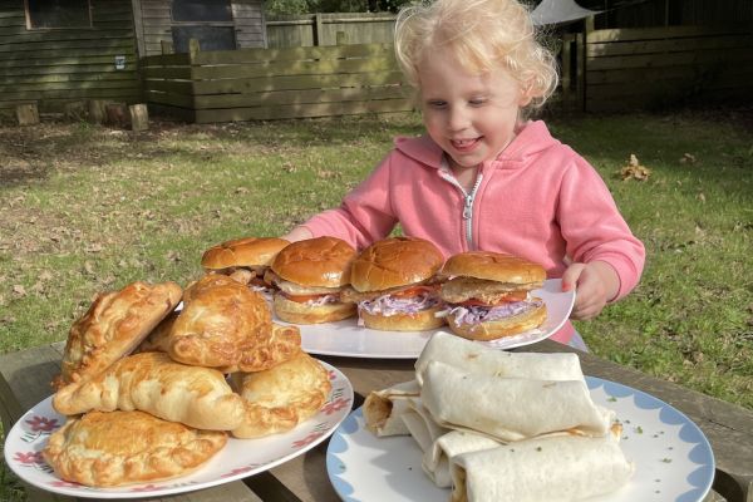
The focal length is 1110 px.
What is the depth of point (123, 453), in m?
0.859
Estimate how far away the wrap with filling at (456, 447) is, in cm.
82.1
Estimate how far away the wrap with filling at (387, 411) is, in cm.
89.6
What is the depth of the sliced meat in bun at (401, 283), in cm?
117.1
